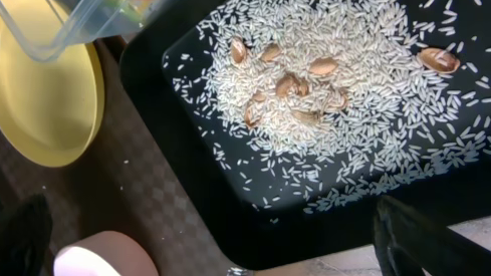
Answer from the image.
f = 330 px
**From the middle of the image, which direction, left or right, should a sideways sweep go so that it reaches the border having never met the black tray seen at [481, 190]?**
Left.

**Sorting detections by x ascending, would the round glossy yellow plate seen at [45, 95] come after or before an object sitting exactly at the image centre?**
Before.

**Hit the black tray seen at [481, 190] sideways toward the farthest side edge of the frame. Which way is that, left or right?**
Left.

